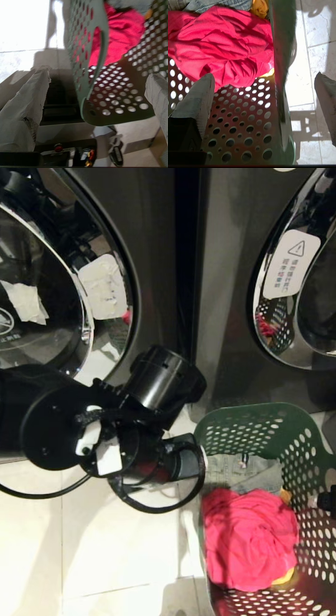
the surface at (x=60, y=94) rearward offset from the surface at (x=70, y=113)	3.6 inches
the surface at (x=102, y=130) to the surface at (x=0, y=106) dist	17.8 inches
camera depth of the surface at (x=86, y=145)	21.4 inches
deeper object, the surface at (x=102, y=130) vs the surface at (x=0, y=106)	the surface at (x=0, y=106)
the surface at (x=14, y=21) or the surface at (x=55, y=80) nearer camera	the surface at (x=14, y=21)
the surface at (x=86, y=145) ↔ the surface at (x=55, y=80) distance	11.5 inches
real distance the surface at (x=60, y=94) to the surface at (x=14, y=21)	10.9 inches
